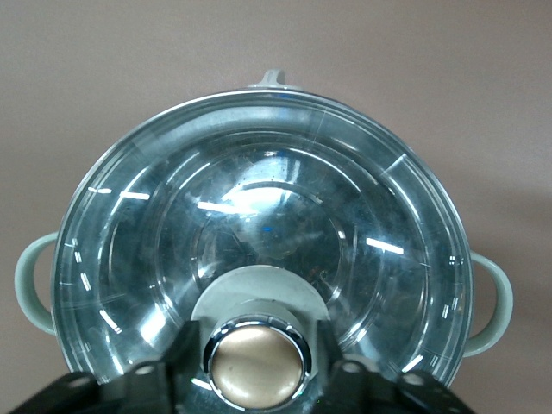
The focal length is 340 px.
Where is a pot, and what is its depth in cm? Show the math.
Pixel: (269, 176)
Opposite edges: (61, 225), (462, 227)
Span in the image = √((462 - 61)² + (227 - 225)²) = 401 px
Real span ≈ 21.1 cm
Distance = focal length × real span / span in the image = 340 × 21.1 / 401 = 17.9 cm
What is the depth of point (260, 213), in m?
0.19
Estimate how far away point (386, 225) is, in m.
0.19
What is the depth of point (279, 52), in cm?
29.7
